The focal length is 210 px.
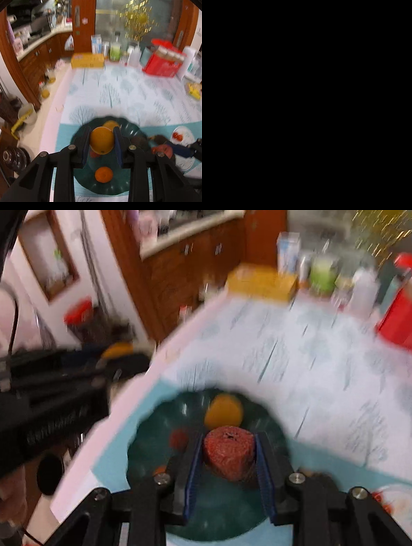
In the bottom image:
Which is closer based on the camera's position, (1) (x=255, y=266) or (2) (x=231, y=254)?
(1) (x=255, y=266)

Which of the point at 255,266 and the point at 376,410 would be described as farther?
the point at 255,266

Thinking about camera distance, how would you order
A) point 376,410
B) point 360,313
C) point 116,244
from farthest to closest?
point 116,244 → point 360,313 → point 376,410

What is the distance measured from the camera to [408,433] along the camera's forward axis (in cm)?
23.8

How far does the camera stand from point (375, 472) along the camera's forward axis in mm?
224

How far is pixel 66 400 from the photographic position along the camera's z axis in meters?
0.086

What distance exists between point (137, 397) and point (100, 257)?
108.1 centimetres

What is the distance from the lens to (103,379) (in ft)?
0.366

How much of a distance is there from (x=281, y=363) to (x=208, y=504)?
28.1cm

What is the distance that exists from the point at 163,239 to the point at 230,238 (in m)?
0.890

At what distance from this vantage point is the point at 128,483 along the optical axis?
0.297 m

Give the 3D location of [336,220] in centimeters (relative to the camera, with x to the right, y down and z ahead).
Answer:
(35.0, -45.1, 38.9)

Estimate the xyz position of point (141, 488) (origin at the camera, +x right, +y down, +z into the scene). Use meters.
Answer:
(-0.027, 0.043, 0.074)

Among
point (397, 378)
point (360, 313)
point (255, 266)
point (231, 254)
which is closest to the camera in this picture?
point (397, 378)

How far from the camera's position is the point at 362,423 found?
279 mm

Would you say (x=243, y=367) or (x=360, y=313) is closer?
(x=243, y=367)

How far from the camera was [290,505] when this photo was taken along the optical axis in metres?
0.064

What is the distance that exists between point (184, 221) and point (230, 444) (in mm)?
1650

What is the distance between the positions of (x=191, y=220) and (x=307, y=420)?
1.634m

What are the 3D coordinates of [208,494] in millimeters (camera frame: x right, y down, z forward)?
(-1, 160, 264)

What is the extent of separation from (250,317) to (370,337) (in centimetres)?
30.4

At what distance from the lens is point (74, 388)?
10.1cm

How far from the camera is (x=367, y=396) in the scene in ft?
1.005
